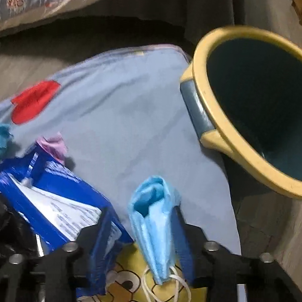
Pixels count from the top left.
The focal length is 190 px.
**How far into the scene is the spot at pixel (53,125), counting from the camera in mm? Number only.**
213

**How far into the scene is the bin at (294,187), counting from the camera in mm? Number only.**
133

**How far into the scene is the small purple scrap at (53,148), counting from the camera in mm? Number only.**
171

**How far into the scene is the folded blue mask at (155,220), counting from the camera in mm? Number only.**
122

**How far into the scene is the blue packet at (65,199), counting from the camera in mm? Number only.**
135

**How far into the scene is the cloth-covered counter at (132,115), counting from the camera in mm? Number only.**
203

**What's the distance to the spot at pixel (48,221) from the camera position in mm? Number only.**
111

